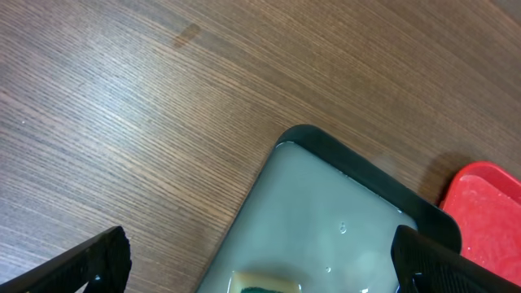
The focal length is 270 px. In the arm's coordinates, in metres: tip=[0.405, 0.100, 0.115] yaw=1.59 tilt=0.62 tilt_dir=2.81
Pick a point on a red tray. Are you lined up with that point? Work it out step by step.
Red tray: pixel (482, 203)
Spot straight below the gripper: (222, 205)
Offset right in the picture ≈ 0.282 m
Offset up in the picture ≈ -0.002 m
Picture right, in the arm's axes = (cos(yaw), sin(yaw)) = (cos(1.59), sin(1.59)) = (-0.019, 1.000)
Picture up, in the arm's axes = (-sin(yaw), cos(yaw)) = (-1.000, -0.019)
Move = offset right * picture right + offset up * picture up = 0.282 * (-0.019, 1.000) + (-0.002) * (-1.000, -0.019) = (-0.003, 0.282) m
Target = tip + move = (0.405, 0.100) + (-0.003, 0.282) = (0.402, 0.382) m
Distance to move = sqrt((-0.003)^2 + 0.282^2) = 0.282 m
Lined up (within 0.02 m)? 0.282 >= 0.02, so no
